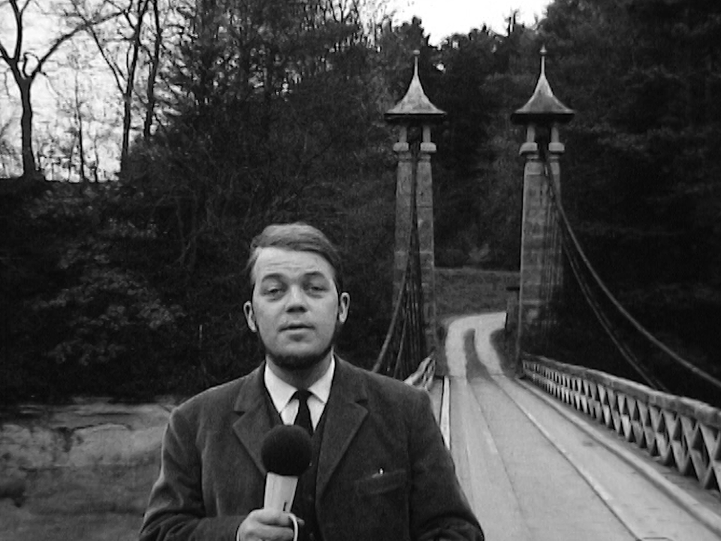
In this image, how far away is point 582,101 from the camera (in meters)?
18.0

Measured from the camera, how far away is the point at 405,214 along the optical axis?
41.8 feet

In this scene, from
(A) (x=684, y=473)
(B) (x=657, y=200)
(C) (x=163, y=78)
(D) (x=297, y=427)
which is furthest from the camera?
(B) (x=657, y=200)

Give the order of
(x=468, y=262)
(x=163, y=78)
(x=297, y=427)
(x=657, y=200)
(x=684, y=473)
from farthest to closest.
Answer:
(x=468, y=262) > (x=657, y=200) > (x=163, y=78) > (x=684, y=473) > (x=297, y=427)

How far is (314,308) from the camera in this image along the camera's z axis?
1252mm

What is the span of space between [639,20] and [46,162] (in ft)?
30.4

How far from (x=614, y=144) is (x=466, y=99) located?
1855cm

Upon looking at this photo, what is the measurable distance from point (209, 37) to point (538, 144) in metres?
4.63

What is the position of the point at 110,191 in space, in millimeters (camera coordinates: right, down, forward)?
(-3309, -1047, 12766)

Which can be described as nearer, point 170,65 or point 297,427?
point 297,427

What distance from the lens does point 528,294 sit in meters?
13.4

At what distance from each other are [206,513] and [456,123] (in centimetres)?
3214

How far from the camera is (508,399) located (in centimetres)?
1008

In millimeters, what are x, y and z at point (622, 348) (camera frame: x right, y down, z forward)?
(2945, 875, 10875)

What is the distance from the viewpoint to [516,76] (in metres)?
27.1

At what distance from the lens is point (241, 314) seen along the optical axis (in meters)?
12.2

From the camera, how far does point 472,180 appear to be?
1294 inches

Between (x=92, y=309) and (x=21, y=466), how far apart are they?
6.99 feet

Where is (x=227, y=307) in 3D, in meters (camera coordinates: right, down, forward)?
(-1.71, 0.48, 12.47)

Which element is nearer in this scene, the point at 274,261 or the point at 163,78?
the point at 274,261

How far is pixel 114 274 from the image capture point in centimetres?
1243

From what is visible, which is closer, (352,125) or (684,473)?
(684,473)

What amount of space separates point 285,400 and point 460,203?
31520 millimetres
